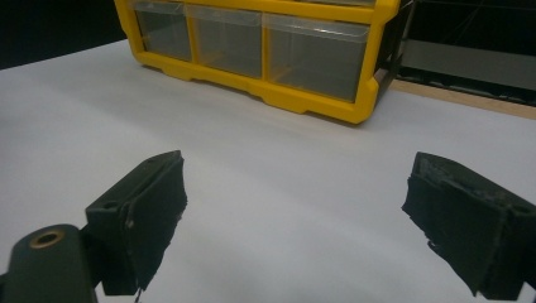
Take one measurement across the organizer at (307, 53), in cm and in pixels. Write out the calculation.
Physical span ≈ 39.2 cm
Opposite edges: (139, 61), (398, 61)
Span in pixels = 398 − 139 = 259 px
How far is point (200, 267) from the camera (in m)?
0.17
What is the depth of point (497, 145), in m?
0.28
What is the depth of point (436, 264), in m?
0.17
